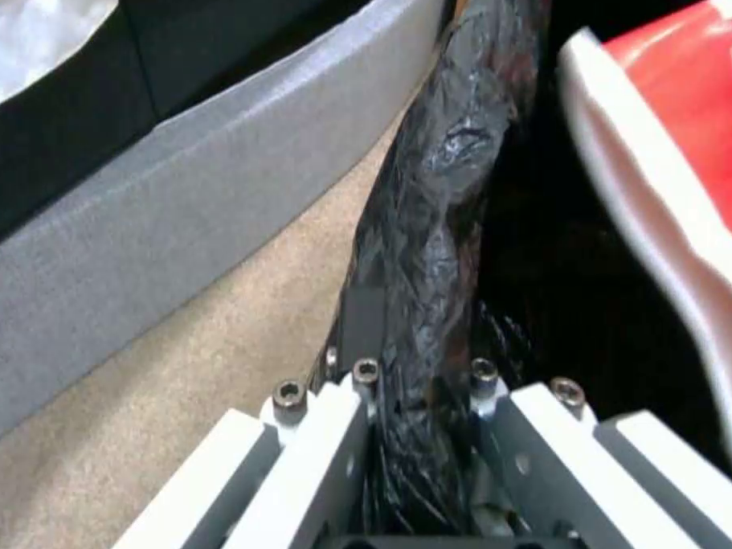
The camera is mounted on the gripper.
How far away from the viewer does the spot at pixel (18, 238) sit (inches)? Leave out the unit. 13.6
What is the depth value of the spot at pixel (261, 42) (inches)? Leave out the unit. 19.3
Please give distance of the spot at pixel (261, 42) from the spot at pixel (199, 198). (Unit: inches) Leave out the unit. 6.5
